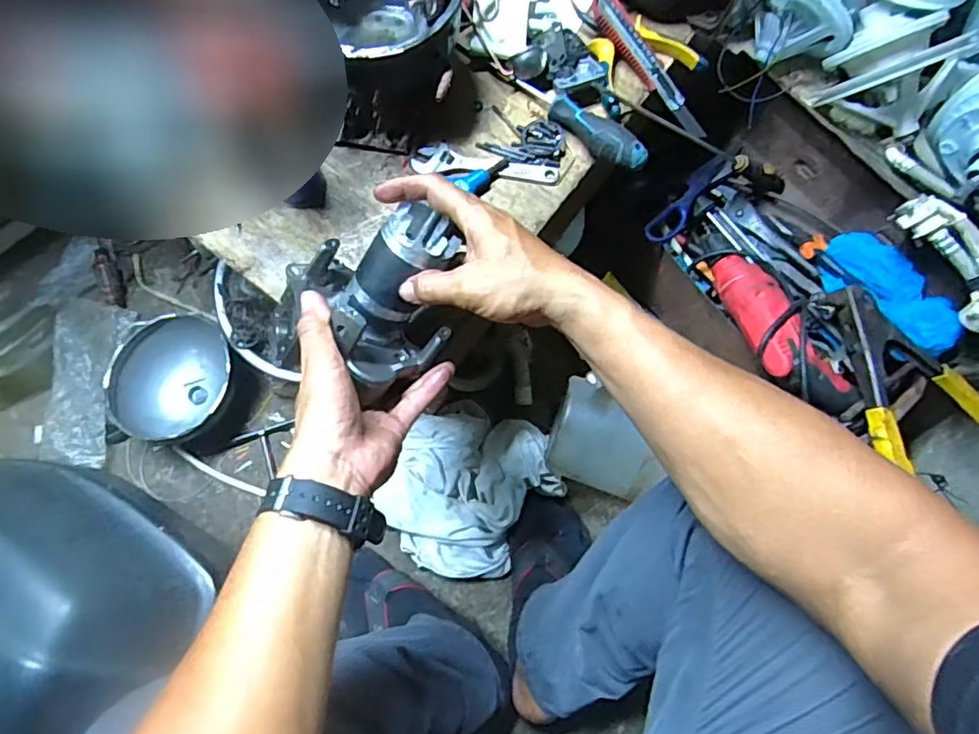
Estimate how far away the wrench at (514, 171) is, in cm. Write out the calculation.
Opposite edges: (410, 157), (561, 170)
Actual span parallel to the image plane ≈ 15.3 cm
Span in the image = √((561 − 410)² + (170 − 157)²) = 152 px
Focal length ≈ 580 px
Distance = focal length × actual span / span in the image = 580 × 15.3 / 152 = 58.4 cm
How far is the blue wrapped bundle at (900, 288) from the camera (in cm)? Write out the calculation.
Opposite edges: (825, 248), (964, 333)
Actual span parallel to the image plane ≈ 20.2 cm
Span in the image = √((964 − 825)² + (333 − 248)²) = 163 px
Distance = focal length × actual span / span in the image = 580 × 20.2 / 163 = 71.9 cm
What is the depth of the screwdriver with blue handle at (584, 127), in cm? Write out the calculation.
Opposite edges: (518, 80), (626, 169)
Actual span parallel to the image plane ≈ 14.3 cm
Span in the image = √((626 − 518)² + (169 − 80)²) = 140 px
Distance = focal length × actual span / span in the image = 580 × 14.3 / 140 = 59.2 cm
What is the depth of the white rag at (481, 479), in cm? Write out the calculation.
Opposite edges: (527, 421), (419, 568)
Actual span parallel to the image plane ≈ 23.7 cm
Span in the image = √((527 − 419)² + (568 − 421)²) = 182 px
Distance = focal length × actual span / span in the image = 580 × 23.7 / 182 = 75.5 cm
